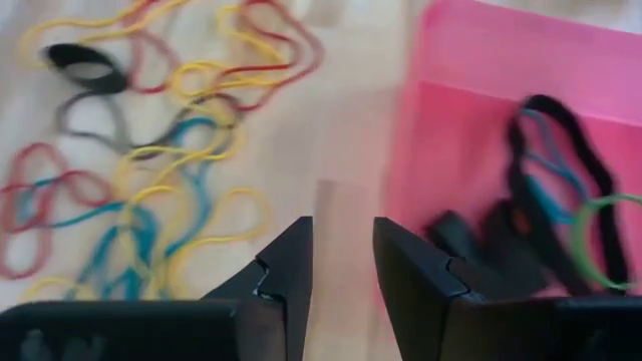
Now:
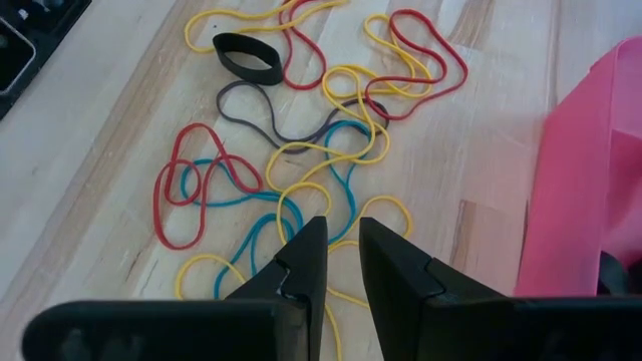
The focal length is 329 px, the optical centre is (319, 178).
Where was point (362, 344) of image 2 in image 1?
hidden
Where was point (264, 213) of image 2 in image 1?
[113, 224]
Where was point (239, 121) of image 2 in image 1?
[83, 134]
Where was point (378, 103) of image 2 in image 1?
[231, 96]
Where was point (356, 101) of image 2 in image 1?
[208, 97]
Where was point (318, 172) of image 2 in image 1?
[170, 175]
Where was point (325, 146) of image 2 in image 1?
[176, 147]
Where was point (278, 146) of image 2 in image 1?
[125, 154]
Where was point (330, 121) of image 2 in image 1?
[181, 121]
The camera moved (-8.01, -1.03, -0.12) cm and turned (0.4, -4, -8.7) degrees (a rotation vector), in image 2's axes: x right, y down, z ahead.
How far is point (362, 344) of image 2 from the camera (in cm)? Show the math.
In image 1: hidden, so can't triangulate
Depth ≈ 18.7 cm
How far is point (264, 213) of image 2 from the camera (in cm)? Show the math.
In image 1: (113, 224)
Lens distortion: small
Without the rotation = (113, 224) rotated by (-0.4, 4, 8.7) degrees = (139, 196)
Shift in x = 139 - 264 = -125 px
Pixels from centre = 139 - 319 = -180 px
Depth = (focal length · move right - pixels from centre · move ahead) / shift = (329 · (-8.01) - (-180) · (-0.12)) / (-125) = (-2635.29 - 21.6) / (-125) = -2656.89 / (-125) = 21.3 cm
